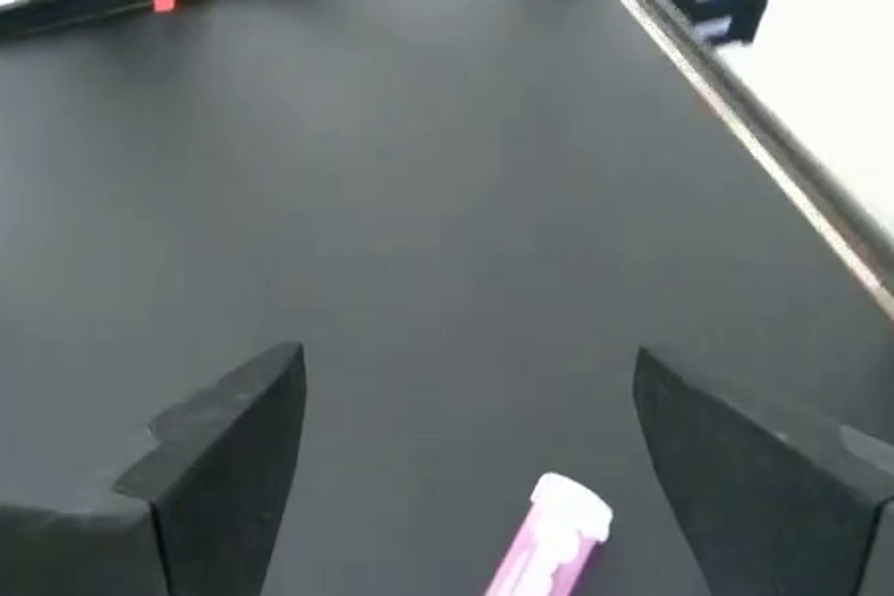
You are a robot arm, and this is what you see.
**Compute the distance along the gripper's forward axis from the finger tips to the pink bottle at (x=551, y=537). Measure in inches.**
2.7 in

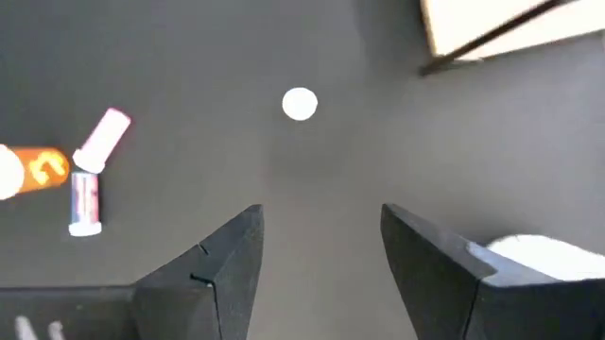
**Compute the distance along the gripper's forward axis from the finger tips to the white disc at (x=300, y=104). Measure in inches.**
9.1 in

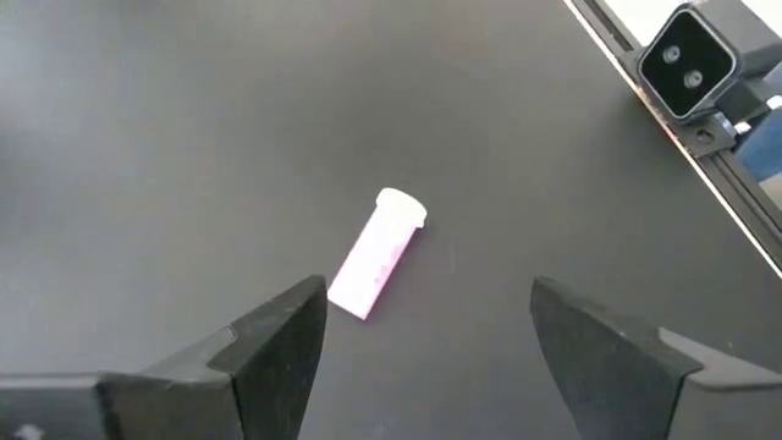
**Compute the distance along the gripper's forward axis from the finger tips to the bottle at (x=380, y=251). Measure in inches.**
3.2 in

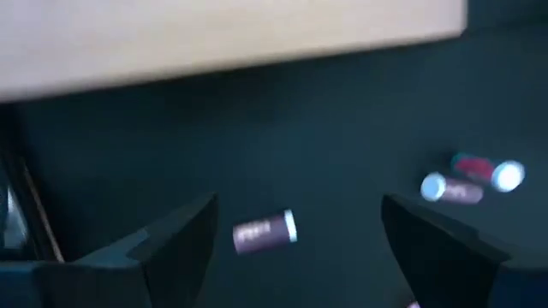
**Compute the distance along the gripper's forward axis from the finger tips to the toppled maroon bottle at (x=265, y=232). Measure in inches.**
5.6 in

